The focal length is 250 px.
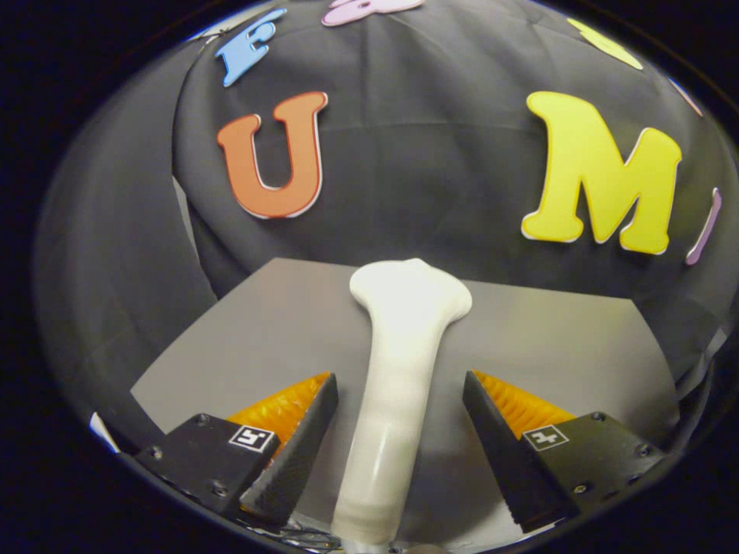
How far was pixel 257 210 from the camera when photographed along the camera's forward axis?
427 millimetres

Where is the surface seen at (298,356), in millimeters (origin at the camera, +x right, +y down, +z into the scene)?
(-52, 64, 163)

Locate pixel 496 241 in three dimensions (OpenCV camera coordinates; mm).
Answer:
(209, -69, 372)

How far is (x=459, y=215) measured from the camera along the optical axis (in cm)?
36.1

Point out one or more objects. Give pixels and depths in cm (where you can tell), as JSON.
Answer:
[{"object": "grey tabletop", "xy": [559, 346]}, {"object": "black cloth wall", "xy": [428, 169], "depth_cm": 32.9}, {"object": "white garment steamer", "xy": [397, 369]}]

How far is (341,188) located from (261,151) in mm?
181

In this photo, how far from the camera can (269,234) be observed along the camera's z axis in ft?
1.490

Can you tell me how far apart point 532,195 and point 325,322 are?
36.9 centimetres

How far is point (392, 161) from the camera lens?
331mm

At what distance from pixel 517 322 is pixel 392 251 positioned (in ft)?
0.893

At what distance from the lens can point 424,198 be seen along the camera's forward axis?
0.357 meters

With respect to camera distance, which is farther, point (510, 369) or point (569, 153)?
point (569, 153)

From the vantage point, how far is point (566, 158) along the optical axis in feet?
0.833

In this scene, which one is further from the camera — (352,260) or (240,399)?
(352,260)

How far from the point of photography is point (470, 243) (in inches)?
15.12

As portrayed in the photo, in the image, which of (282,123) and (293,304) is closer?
(293,304)

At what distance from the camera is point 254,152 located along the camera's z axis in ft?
1.188

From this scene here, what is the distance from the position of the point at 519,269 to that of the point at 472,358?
32.1 centimetres
